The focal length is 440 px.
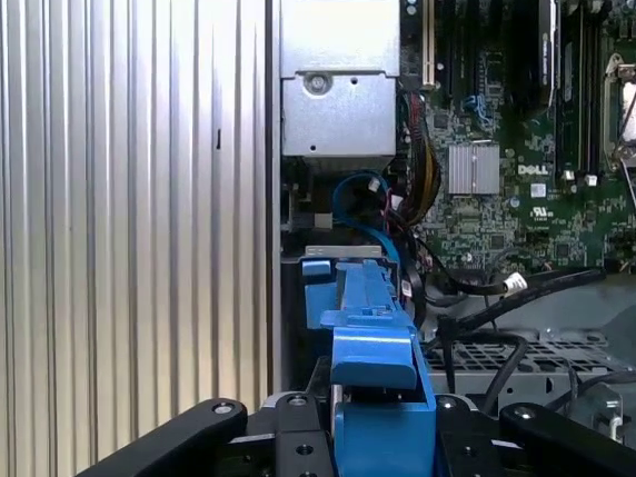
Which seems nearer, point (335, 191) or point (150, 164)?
point (335, 191)

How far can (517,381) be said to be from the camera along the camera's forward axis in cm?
31.0

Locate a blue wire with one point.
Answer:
(338,199)

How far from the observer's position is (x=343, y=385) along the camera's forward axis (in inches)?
4.31

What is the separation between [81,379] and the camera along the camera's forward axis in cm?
41.8

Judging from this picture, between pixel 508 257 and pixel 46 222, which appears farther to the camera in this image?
pixel 46 222

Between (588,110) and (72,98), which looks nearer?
(588,110)

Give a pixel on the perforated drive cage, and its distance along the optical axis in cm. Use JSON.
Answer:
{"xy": [552, 361], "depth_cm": 33.4}

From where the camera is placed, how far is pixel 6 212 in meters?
0.42

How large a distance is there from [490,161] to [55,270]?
1.346ft

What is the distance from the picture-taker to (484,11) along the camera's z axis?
37.3 cm

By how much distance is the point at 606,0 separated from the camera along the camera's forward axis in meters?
0.36

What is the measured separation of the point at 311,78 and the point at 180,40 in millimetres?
230

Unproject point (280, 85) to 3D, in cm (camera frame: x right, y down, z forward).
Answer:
(-2.0, -8.4, 24.2)

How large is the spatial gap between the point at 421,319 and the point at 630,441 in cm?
18.1

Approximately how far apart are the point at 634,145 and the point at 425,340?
0.25 meters

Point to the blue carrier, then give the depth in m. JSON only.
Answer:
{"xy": [374, 344], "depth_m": 0.110}

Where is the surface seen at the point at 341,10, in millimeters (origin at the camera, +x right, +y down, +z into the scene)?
(13, -124, 237)

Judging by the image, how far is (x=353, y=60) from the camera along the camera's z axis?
239mm

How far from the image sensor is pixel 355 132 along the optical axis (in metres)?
0.24
